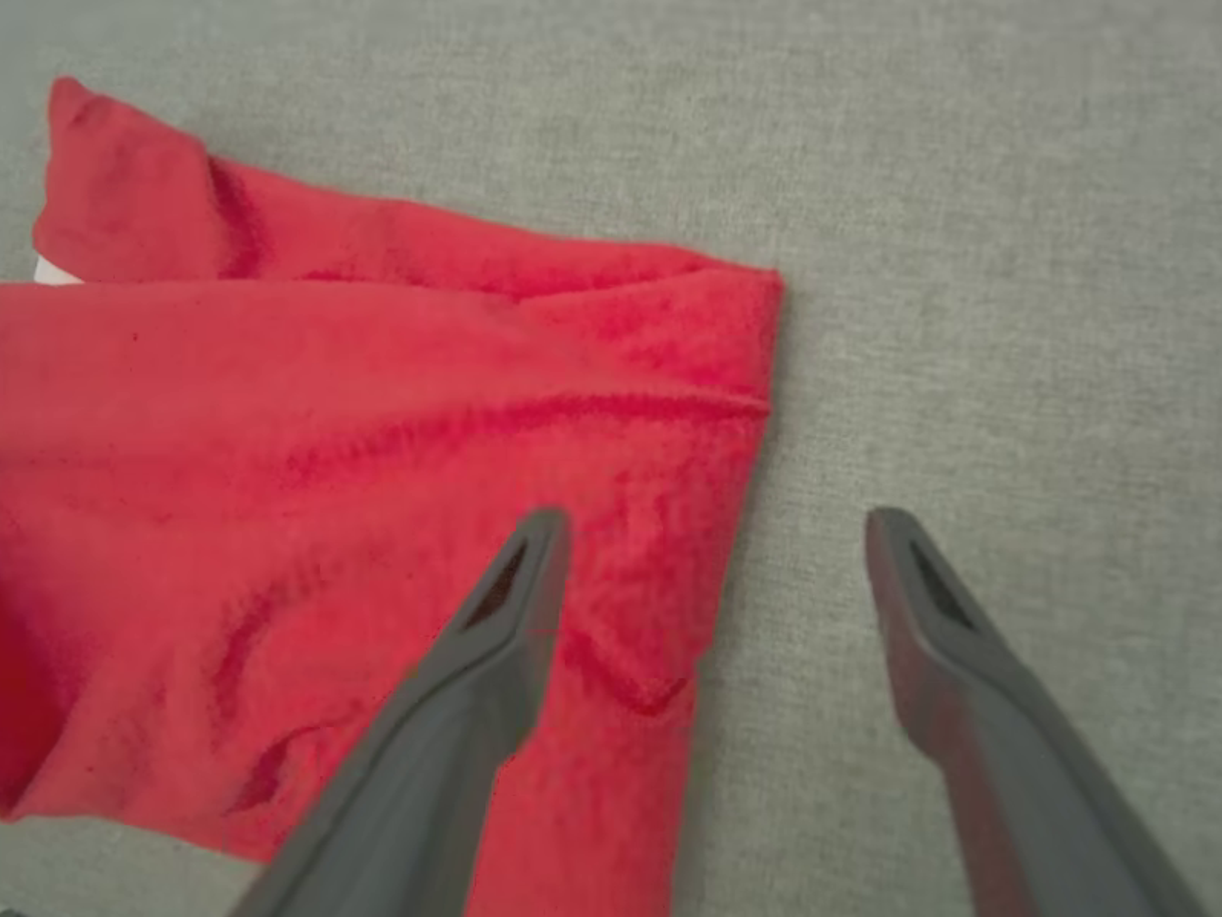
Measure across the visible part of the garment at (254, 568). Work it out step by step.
Physical size ≈ 16.6 cm
Opposite edges: (203, 847), (324, 191)
Size in the image = √((324 − 203)² + (847 − 191)²) = 667 px
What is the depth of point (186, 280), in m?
0.19
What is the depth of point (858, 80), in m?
0.19
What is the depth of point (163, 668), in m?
0.17
